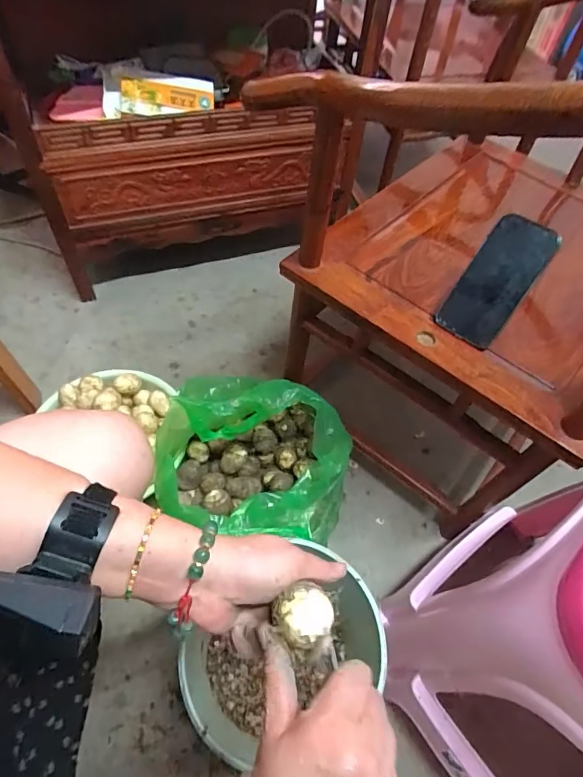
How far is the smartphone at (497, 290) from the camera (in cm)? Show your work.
Edge pixels: (536, 222), (455, 337)
True span across the view ~ 17.7 cm
Apparent span = sqrt((536 - 455)**2 + (337 - 222)**2) = 141 px
Focal length ~ 450 px
Distance = focal length * true span / apparent span = 450 * 17.7 / 141 = 56.5 cm
